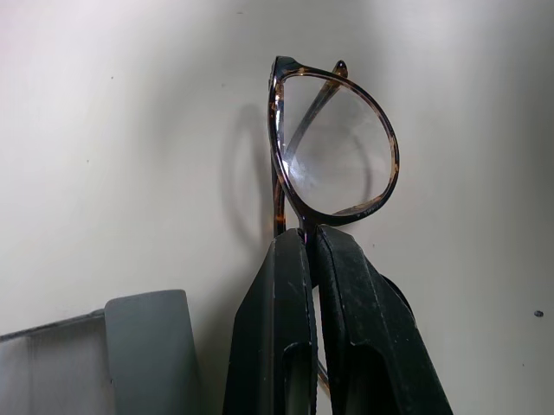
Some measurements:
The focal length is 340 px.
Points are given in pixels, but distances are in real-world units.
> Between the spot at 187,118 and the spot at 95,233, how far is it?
Around 5.5 cm.
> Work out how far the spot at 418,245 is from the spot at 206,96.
Close to 9.6 cm.
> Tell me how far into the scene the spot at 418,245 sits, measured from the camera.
It's roughly 11.1 cm from the lens.
